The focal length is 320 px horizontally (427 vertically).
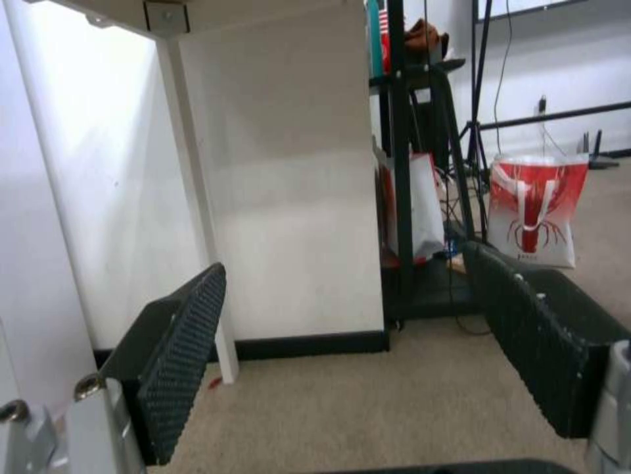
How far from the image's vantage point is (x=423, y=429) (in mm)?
692

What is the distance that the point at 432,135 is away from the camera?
2.721 metres

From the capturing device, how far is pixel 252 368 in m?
0.954

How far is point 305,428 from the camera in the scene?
2.424 ft

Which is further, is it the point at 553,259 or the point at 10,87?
the point at 553,259

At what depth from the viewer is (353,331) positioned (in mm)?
935

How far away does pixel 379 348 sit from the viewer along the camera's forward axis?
36.56 inches

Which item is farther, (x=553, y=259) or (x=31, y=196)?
(x=553, y=259)

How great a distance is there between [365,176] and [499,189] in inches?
28.66

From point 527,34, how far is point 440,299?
2519 millimetres

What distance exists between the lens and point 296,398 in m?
0.825

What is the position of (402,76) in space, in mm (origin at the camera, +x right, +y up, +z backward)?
(237, 348, -881)

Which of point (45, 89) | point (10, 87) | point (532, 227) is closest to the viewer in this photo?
point (10, 87)

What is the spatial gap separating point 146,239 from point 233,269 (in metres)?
0.268

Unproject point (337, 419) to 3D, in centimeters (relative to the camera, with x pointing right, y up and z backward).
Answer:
(4.8, -30.8, -75.1)

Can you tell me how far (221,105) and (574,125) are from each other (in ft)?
9.958

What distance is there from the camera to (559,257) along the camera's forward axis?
1.193 meters

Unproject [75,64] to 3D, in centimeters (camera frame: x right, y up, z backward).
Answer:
(-64.9, 36.1, -84.0)

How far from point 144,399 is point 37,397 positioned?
1.053 metres

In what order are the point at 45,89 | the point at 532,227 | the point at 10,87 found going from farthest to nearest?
the point at 532,227 > the point at 45,89 > the point at 10,87

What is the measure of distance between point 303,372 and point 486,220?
1.007m

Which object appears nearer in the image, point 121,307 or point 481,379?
point 481,379

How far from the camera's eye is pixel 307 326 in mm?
946
